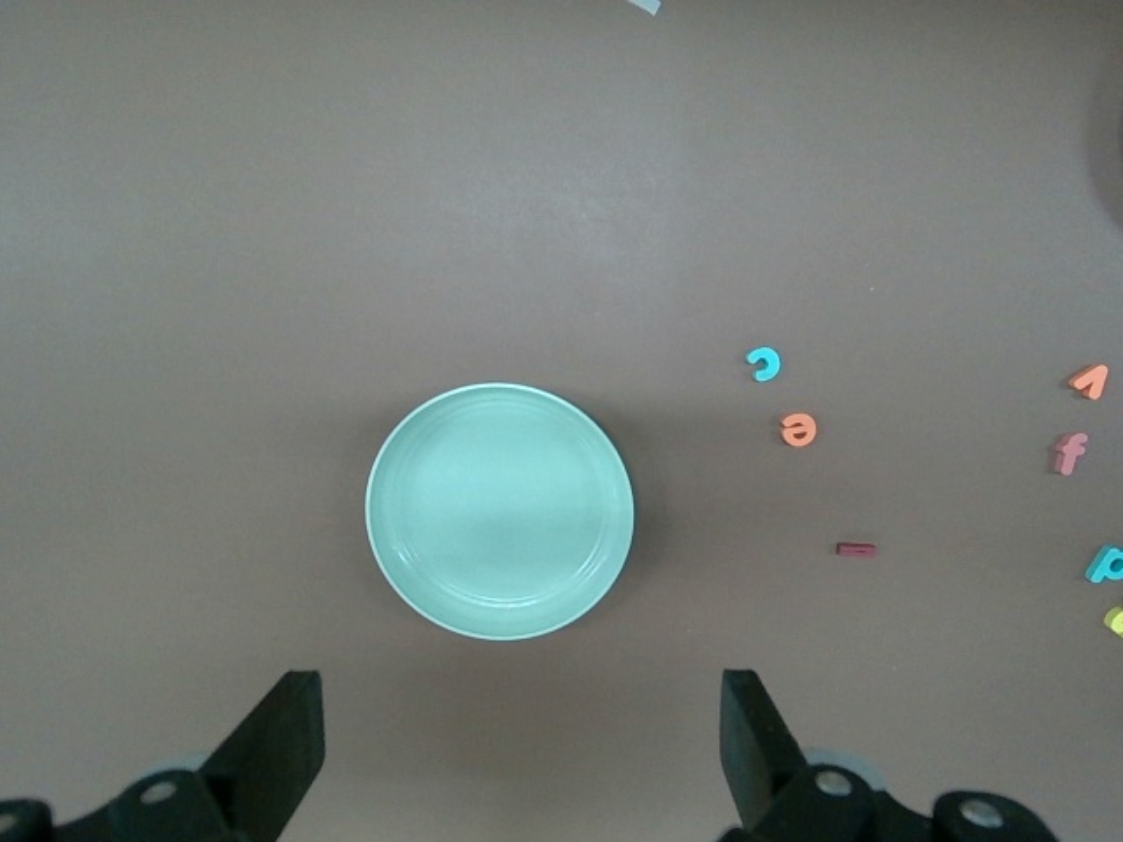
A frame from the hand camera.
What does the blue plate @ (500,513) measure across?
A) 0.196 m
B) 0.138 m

A

